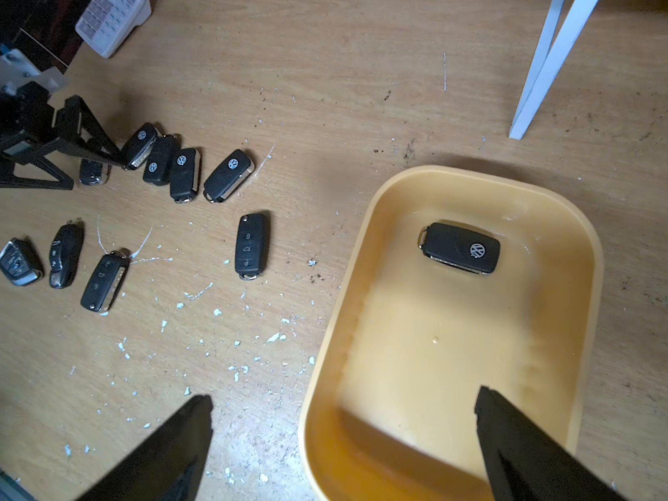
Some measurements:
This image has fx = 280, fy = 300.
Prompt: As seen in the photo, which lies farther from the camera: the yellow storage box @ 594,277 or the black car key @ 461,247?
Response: Of the yellow storage box @ 594,277 and the black car key @ 461,247, the camera is farther from the black car key.

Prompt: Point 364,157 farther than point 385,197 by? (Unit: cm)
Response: The depth offset of point 364,157 relative to point 385,197 is 7.8 centimeters.

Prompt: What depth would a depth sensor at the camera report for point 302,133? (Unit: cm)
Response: Point 302,133 is at a depth of 35.0 centimeters.

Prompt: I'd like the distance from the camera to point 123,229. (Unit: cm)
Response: From the lens, point 123,229 is about 37.7 centimeters away.

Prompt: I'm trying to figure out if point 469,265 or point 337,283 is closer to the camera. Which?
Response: When point 469,265 and point 337,283 are compared by distance to the camera, the closer is point 469,265.

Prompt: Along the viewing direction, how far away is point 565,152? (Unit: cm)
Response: In camera coordinates, point 565,152 has a depth of 27.2 centimeters.

